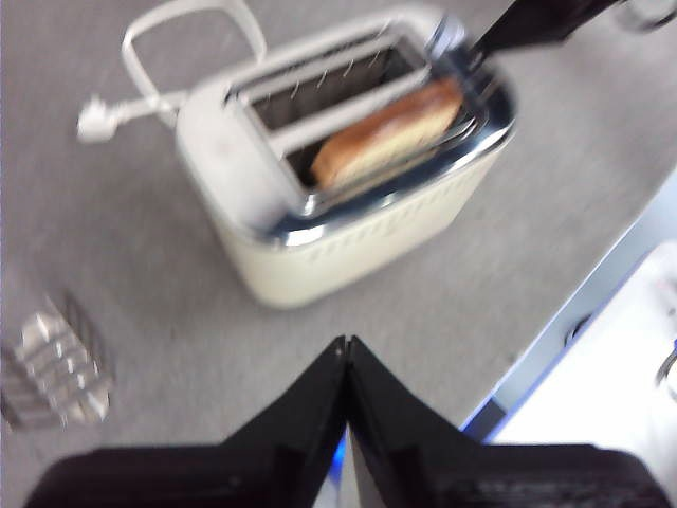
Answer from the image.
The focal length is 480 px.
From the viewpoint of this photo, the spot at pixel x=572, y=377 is 484 mm away.
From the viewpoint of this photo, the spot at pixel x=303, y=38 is 613 mm away.
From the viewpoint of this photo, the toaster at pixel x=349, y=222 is 322 mm away.
